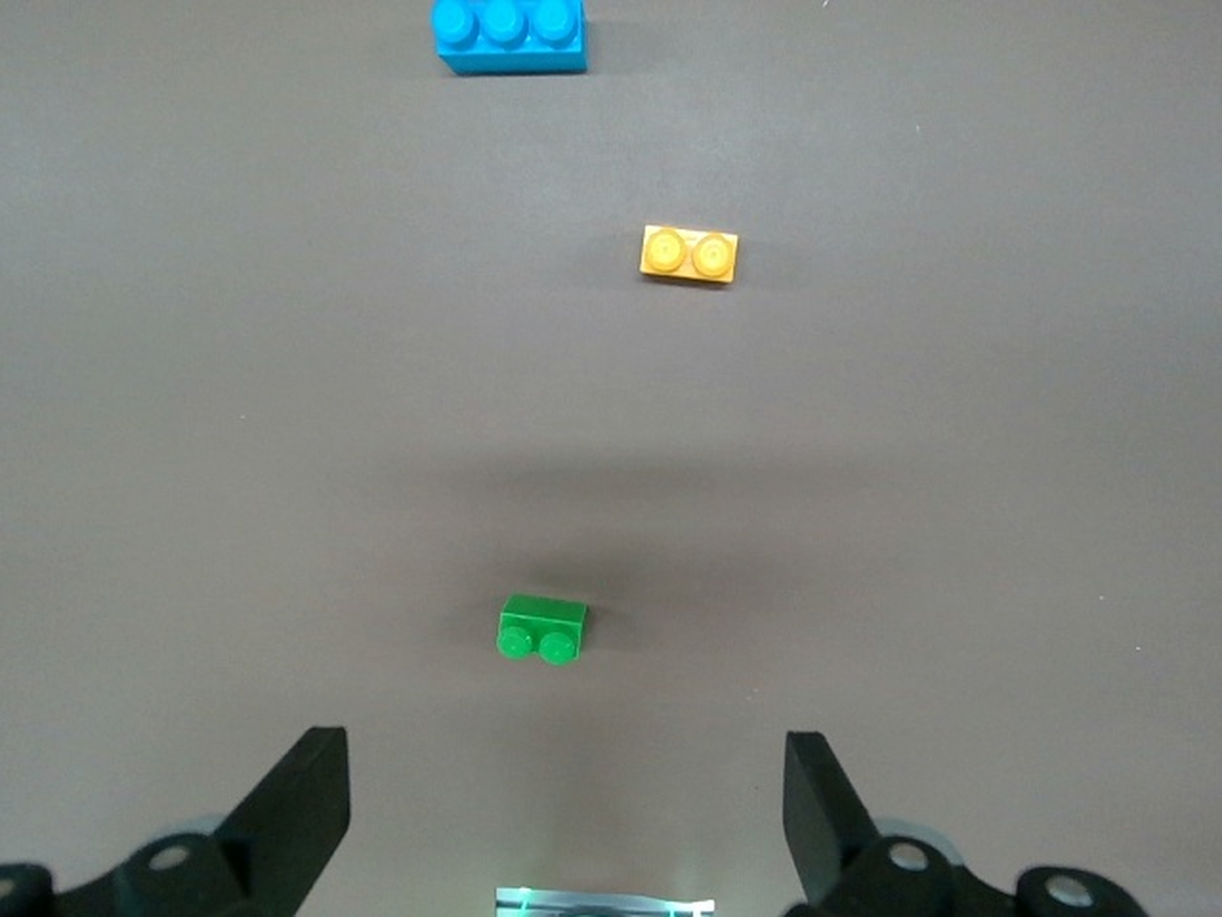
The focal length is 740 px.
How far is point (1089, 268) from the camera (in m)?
0.517
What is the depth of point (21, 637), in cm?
63.3
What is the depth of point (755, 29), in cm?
49.3
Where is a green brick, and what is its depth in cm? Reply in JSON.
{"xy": [541, 625], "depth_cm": 55.8}
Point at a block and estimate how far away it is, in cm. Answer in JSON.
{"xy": [485, 37], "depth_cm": 46.4}
